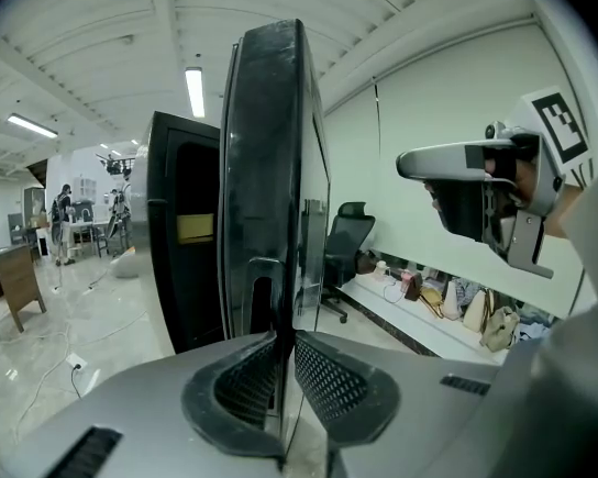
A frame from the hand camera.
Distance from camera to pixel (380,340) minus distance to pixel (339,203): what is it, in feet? -3.3 ft
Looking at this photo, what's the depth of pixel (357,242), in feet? 4.8 ft
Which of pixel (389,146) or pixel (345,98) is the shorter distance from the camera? pixel (389,146)
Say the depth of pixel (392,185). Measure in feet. 4.8 ft
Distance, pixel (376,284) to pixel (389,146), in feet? 4.4 ft
